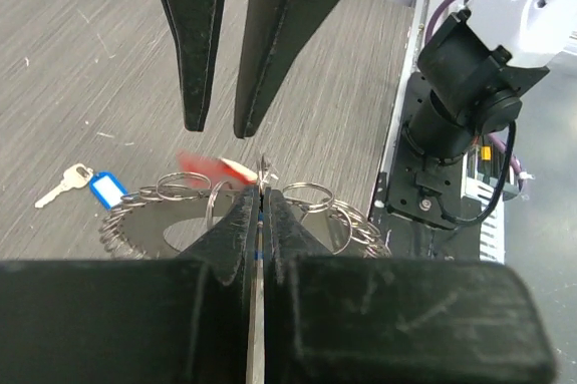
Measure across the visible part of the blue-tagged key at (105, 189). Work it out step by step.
Real size ≈ 2.2 cm
Opposite edges: (97, 197), (117, 180)
Apparent size = √((117 − 97)² + (197 − 180)²) = 26 px
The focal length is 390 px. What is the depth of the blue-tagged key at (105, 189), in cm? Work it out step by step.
Depth = focal length × real size ÷ apparent size = 390 × 2.2 ÷ 26 = 33.0 cm
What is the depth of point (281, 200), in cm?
12.6
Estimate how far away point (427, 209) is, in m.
0.374
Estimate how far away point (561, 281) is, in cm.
35.6
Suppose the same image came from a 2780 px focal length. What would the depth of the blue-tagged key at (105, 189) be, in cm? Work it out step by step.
Depth = focal length × real size ÷ apparent size = 2780 × 2.2 ÷ 26 = 235.2 cm
